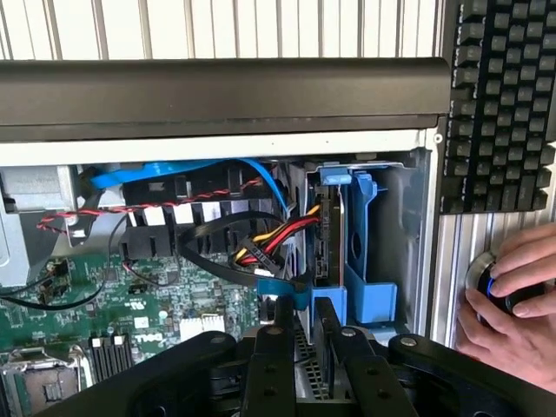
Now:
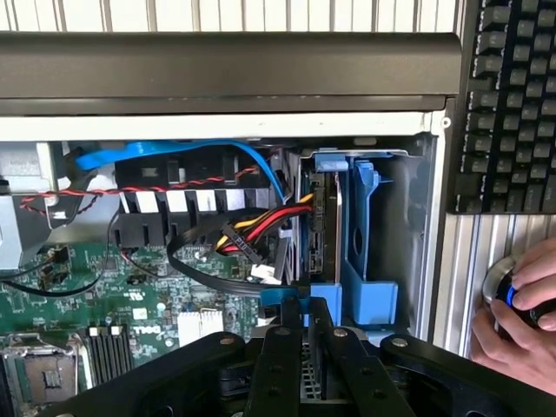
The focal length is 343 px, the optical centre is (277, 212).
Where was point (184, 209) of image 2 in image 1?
[190, 221]
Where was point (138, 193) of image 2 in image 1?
[148, 208]
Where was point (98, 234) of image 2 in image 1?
[99, 246]
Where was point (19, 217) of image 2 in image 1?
[26, 234]
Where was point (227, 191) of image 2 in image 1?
[232, 202]
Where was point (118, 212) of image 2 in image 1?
[123, 225]
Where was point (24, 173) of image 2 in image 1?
[31, 191]
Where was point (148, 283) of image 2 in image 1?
[149, 292]
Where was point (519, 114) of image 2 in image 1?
[495, 121]
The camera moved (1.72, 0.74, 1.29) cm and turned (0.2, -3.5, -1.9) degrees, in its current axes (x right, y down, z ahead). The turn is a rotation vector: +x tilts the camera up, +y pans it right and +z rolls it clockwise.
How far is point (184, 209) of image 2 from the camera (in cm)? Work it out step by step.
Match in image 1: (190, 221)
Lens distortion: small
Without the rotation = (190, 221) rotated by (-0.2, 3.5, 1.9) degrees = (212, 220)
Disparity in x = 212 − 184 = 28 px
Pixels from centre = 212 − 277 = -65 px
Depth = (focal length × move right − pixels from centre × move ahead) / disparity = (343 × 1.72 − (-65) × 1.29) / 28 = (589.96 − (-83.85)) / 28 = 673.81 / 28 = 24.1 cm
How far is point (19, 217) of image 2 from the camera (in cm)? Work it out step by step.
Match in image 1: (26, 234)
Lens distortion: small
Without the rotation = (26, 234) rotated by (-0.2, 3.5, 1.9) degrees = (56, 227)
Disparity in x = 56 − 19 = 37 px
Pixels from centre = 56 − 277 = -221 px
Depth = (focal length × move right − pixels from centre × move ahead) / disparity = (343 × 1.72 − (-221) × 1.29) / 37 = (589.96 − (-285.09)) / 37 = 875.05 / 37 = 23.6 cm
